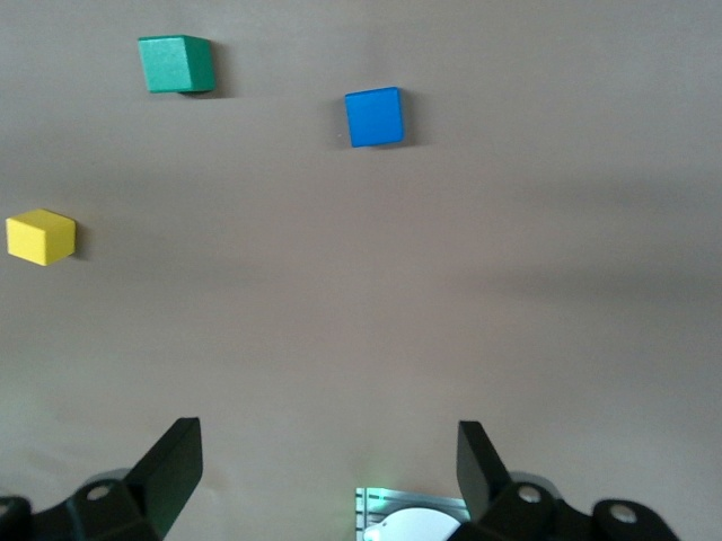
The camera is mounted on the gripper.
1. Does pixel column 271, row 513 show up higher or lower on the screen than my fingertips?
Lower
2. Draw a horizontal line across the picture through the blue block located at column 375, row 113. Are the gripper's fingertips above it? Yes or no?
No
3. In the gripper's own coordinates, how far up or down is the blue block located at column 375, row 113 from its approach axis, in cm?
up by 18.0
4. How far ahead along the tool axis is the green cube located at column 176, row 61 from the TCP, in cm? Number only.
28.5
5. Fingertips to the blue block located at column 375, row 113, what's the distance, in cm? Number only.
32.4
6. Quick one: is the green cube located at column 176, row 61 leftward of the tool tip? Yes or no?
Yes
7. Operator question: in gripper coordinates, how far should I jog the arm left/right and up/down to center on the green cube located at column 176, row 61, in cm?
left by 16.7, up by 23.3
